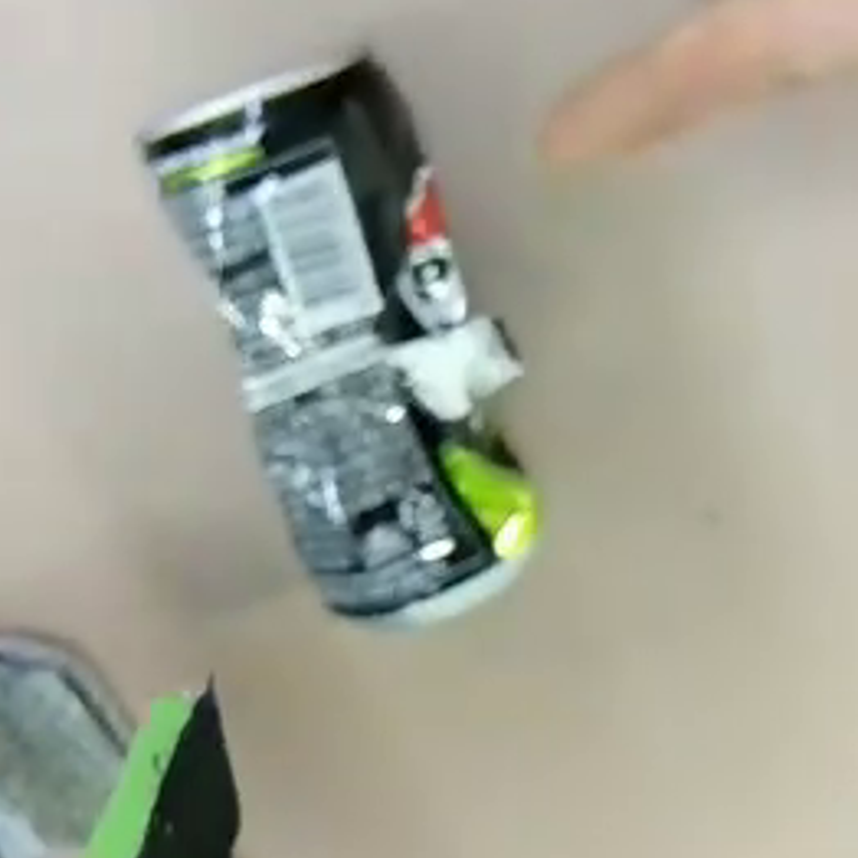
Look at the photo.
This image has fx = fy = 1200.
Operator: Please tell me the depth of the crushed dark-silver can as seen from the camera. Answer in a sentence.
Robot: It's 22.6 cm away.
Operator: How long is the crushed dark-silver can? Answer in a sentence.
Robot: I'd put the crushed dark-silver can at 10.8 cm.
